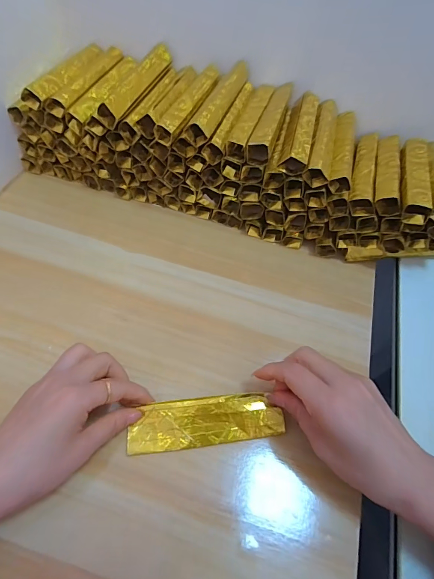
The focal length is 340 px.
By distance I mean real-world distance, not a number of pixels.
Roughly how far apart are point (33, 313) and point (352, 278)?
342 millimetres

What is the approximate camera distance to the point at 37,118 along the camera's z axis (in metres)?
0.391

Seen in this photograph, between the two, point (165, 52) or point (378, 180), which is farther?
point (165, 52)

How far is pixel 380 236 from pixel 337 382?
19.7 cm

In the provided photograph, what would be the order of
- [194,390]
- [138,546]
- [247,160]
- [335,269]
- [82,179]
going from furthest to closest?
1. [82,179]
2. [335,269]
3. [247,160]
4. [194,390]
5. [138,546]

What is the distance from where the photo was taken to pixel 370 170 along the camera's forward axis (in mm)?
365

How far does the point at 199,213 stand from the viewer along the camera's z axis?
1.387 feet

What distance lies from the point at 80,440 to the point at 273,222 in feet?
0.957

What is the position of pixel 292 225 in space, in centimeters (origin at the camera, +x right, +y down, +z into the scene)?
(8.9, -7.5, 40.1)

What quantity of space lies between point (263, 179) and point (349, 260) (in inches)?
5.44

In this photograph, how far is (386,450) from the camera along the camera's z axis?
0.721ft

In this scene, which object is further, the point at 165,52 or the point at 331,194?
the point at 165,52

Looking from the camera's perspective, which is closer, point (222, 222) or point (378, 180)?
point (378, 180)

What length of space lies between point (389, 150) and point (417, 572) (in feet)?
1.281

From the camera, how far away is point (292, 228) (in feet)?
1.315

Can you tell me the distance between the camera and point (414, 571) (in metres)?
0.235

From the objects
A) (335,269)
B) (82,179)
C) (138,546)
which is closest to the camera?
(138,546)

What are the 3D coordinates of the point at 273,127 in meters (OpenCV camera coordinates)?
(0.057, -0.164, 0.344)

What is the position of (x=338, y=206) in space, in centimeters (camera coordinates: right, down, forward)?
(13.1, -8.9, 36.4)

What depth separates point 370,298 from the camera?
377 mm

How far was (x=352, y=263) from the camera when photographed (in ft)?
1.325

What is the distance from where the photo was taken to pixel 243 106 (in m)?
0.385

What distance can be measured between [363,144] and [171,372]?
344 mm
